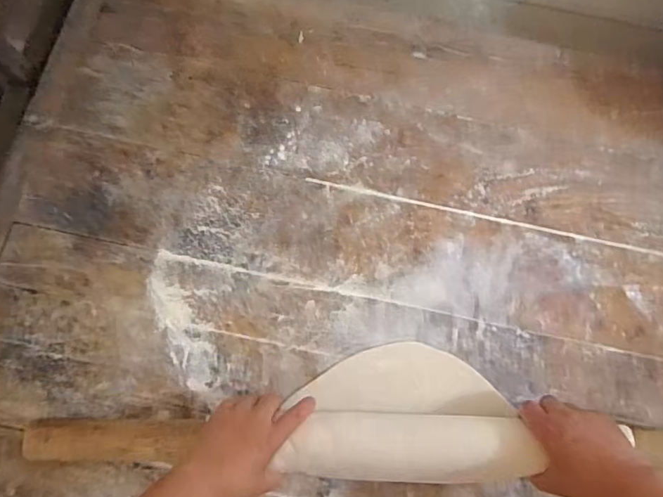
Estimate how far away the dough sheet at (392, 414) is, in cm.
58.4
